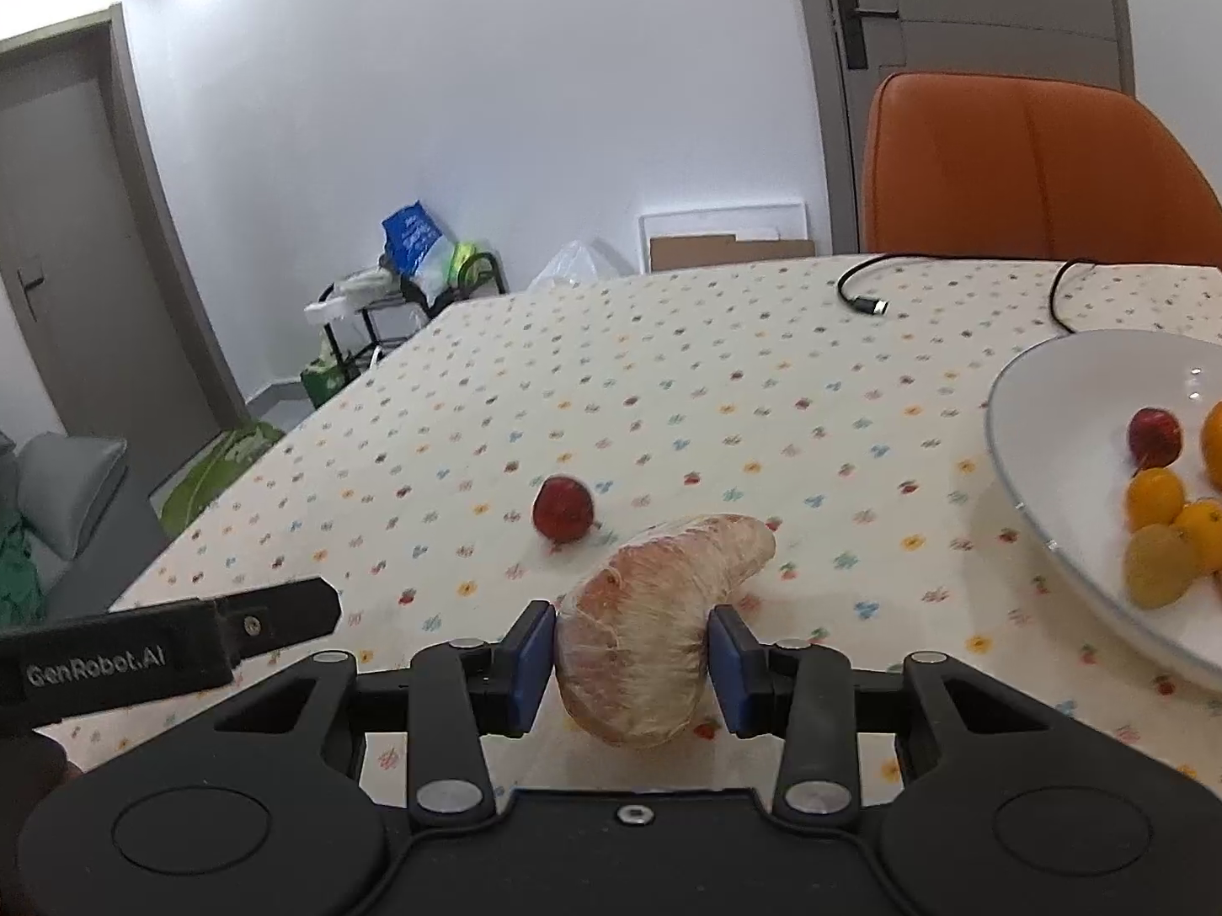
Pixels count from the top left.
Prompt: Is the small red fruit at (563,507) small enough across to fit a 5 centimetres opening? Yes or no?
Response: yes

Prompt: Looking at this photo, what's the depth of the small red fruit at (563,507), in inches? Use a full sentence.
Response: The range from the camera to the small red fruit at (563,507) is 9 inches.

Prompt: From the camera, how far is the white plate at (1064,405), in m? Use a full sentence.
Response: The estimated depth of the white plate at (1064,405) from the camera is 0.21 metres.

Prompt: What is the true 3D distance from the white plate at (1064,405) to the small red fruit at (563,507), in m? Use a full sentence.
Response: distance from the white plate at (1064,405) to the small red fruit at (563,507) is roughly 0.21 metres

